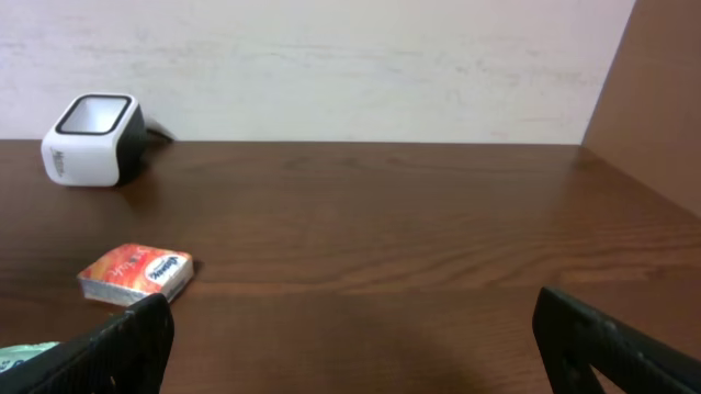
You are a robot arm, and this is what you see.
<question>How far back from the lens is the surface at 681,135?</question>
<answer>The camera is 48.3 cm from the surface at 681,135.</answer>
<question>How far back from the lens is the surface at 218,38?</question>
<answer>The camera is 50.6 cm from the surface at 218,38.</answer>
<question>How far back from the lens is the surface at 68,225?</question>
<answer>The camera is 37.4 cm from the surface at 68,225.</answer>
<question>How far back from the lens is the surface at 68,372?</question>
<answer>The camera is 6.0 cm from the surface at 68,372.</answer>
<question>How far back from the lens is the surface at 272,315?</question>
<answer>The camera is 29.1 cm from the surface at 272,315.</answer>
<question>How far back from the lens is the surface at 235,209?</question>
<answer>The camera is 41.8 cm from the surface at 235,209.</answer>
